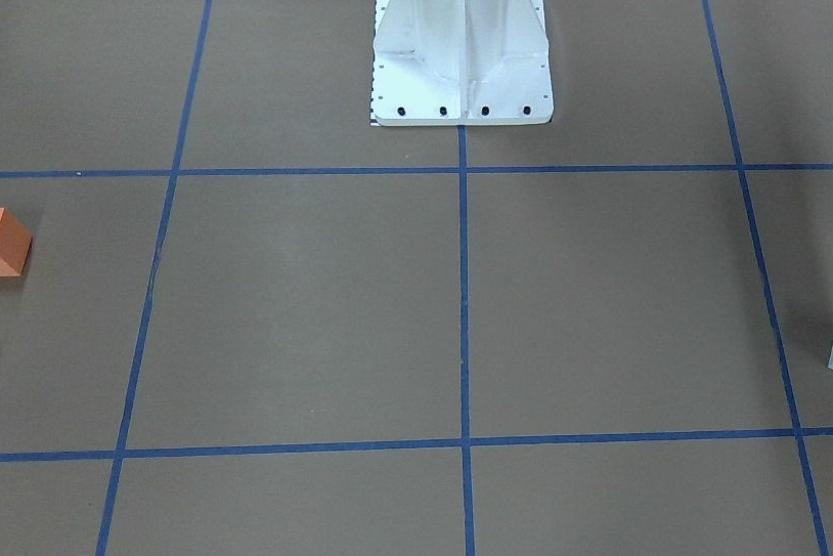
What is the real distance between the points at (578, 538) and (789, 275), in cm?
46.2
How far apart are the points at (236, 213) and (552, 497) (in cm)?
56.4
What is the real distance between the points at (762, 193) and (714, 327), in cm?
23.9
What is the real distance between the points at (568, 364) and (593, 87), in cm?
45.9
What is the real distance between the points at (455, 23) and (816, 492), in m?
0.750
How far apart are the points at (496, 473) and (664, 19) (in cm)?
79.1
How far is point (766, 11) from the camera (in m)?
1.155
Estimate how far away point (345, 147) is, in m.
1.005
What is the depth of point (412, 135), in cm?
101.8
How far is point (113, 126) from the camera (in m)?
1.001
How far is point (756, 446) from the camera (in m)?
0.848
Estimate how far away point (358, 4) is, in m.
1.121
